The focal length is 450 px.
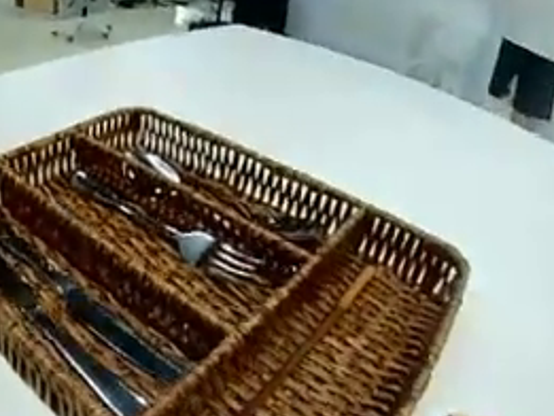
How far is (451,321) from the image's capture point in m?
0.267

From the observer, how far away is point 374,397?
25.8cm

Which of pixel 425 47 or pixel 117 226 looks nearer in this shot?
pixel 117 226

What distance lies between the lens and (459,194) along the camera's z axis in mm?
556

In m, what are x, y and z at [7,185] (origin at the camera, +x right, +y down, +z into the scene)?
(-0.216, -0.020, 0.315)

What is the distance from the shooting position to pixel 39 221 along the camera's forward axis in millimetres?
304

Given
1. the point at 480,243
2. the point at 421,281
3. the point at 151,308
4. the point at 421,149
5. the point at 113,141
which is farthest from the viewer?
the point at 421,149

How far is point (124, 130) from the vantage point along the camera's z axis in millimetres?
434

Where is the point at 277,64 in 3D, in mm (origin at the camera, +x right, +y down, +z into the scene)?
(8, -286, 871)

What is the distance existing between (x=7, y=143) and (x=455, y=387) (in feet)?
1.655

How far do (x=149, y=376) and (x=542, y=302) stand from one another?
1.258 feet

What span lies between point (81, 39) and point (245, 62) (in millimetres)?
3211

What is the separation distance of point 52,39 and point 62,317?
12.760 feet

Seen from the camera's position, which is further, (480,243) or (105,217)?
(480,243)

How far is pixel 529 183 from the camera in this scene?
0.654 m

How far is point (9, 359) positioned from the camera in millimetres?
219

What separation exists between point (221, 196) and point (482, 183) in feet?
1.339

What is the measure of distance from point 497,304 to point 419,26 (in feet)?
2.489

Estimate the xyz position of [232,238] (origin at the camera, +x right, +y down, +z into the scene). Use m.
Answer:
(-0.032, 0.022, 0.324)

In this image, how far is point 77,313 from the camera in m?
0.265

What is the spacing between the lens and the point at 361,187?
511mm

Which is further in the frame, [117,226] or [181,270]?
[117,226]

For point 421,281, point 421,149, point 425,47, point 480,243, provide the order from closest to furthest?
point 421,281 → point 480,243 → point 421,149 → point 425,47
